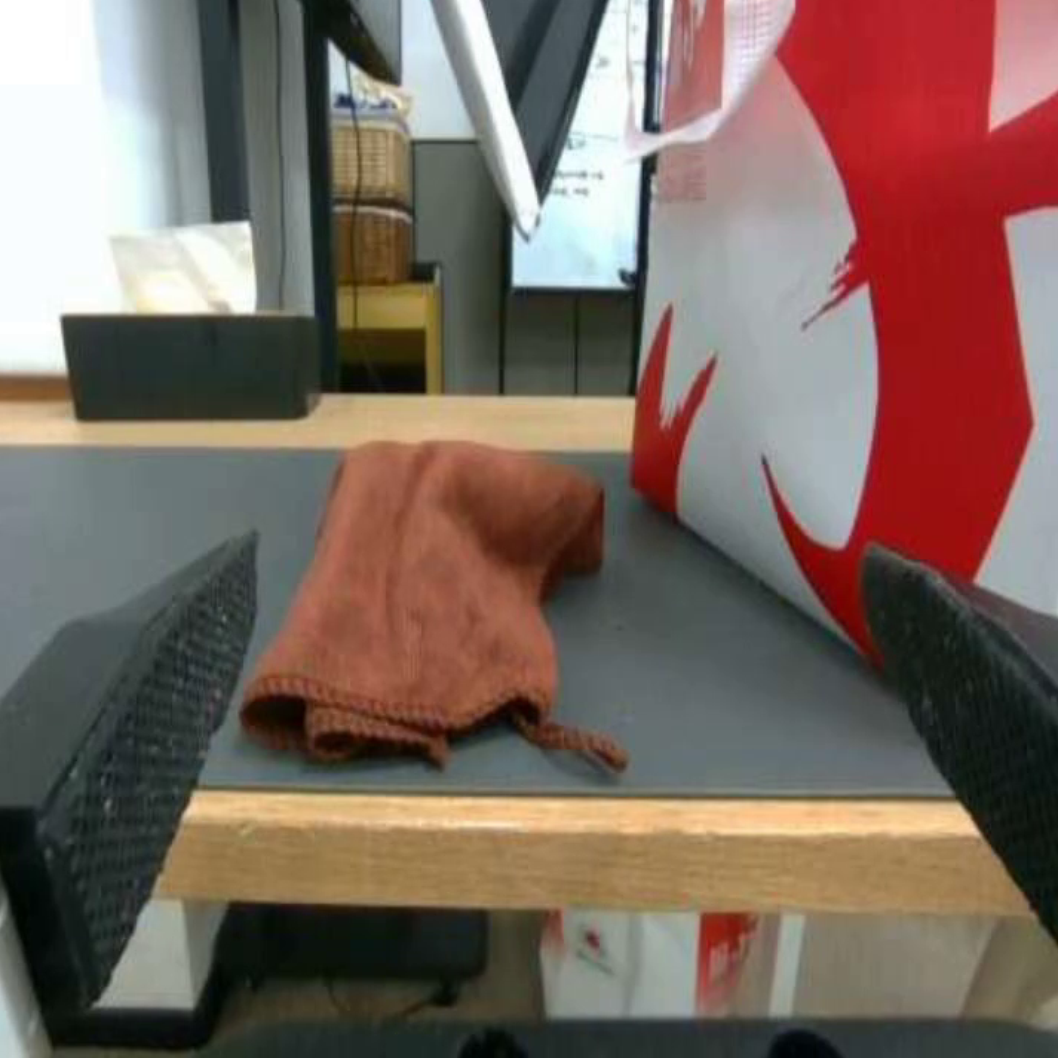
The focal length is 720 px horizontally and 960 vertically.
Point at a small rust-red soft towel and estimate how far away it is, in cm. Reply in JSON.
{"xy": [416, 637], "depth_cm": 24.8}
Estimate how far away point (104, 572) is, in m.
0.37
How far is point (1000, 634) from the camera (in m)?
0.09
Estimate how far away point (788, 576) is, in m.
0.33
